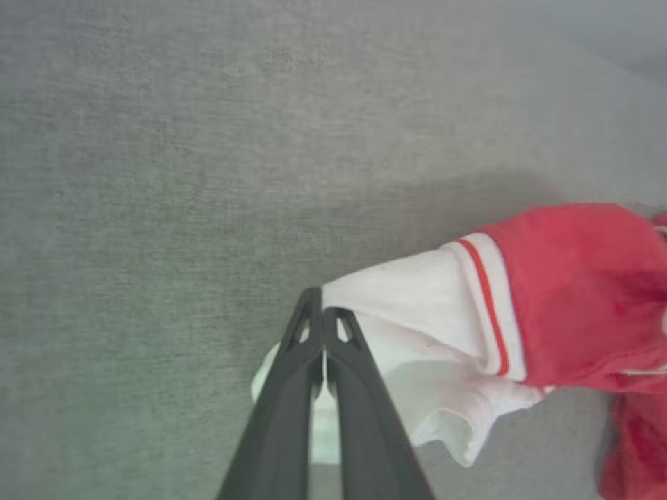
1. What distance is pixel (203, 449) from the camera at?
Depth: 15.0 cm.
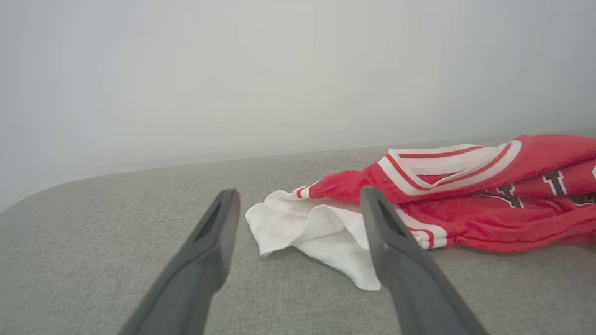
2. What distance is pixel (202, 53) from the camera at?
Depth: 44.8 cm.
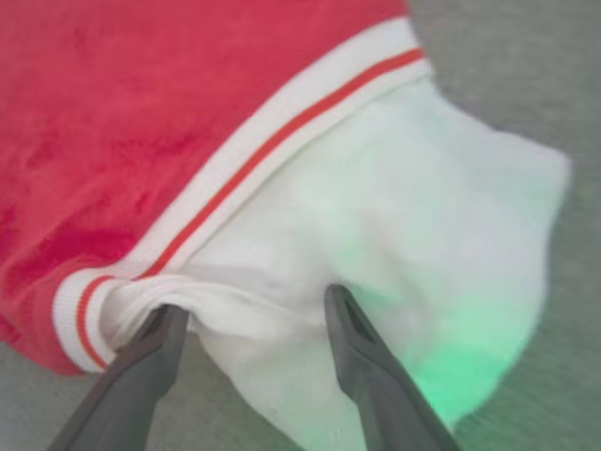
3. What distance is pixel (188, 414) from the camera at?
Depth: 11.4 cm.
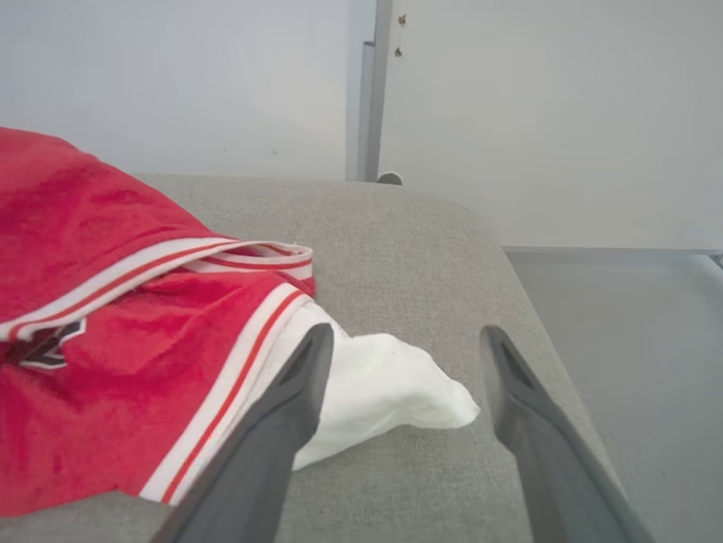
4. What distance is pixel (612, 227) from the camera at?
Depth: 74.8 cm.
